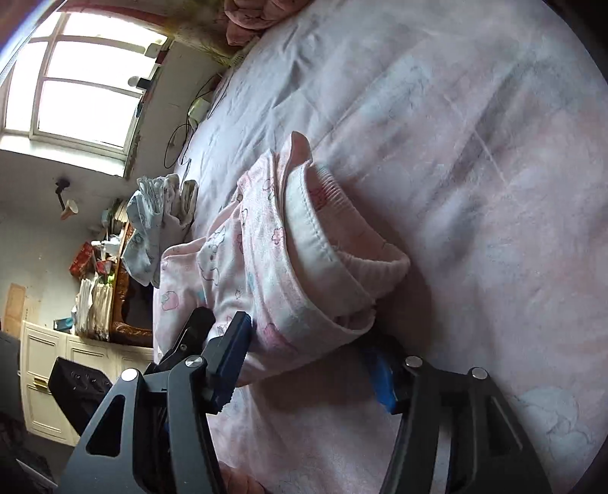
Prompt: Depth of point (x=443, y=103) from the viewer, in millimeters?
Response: 97

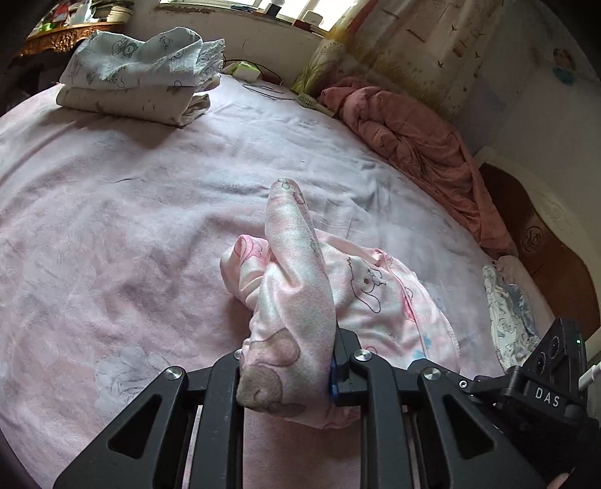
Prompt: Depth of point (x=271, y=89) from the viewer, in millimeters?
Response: 760

